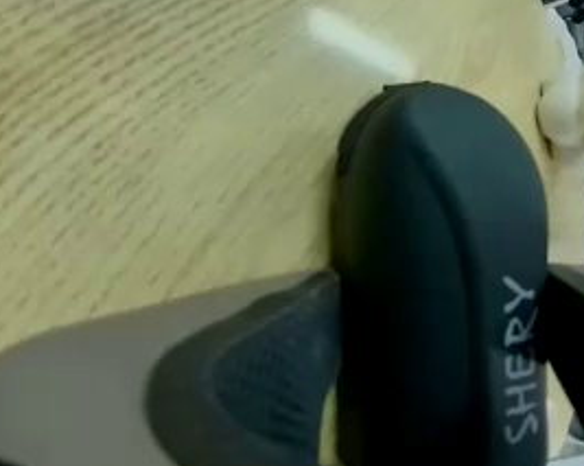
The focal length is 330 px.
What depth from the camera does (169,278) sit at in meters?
0.096

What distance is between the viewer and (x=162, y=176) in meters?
0.092

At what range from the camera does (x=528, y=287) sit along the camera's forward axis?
0.090 meters

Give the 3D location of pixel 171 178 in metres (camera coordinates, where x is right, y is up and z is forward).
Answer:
(-0.032, 0.013, 0.094)

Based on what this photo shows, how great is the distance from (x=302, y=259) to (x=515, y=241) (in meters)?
0.069

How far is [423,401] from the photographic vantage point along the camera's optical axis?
0.103m

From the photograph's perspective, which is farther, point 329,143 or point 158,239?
point 329,143

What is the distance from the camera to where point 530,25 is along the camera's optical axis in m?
0.214

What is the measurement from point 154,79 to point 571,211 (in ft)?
1.270

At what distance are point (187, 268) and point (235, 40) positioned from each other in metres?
0.066

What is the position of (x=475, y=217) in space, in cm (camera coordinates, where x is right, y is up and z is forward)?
(5.4, 0.2, 9.2)

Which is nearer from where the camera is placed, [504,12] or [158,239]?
[158,239]

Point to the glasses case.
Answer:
[423,211]

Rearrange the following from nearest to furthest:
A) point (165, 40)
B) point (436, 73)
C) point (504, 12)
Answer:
point (165, 40)
point (436, 73)
point (504, 12)

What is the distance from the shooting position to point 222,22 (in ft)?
0.302

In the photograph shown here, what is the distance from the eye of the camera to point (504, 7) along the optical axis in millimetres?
185

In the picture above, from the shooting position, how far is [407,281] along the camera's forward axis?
99 millimetres

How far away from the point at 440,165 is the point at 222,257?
0.070m
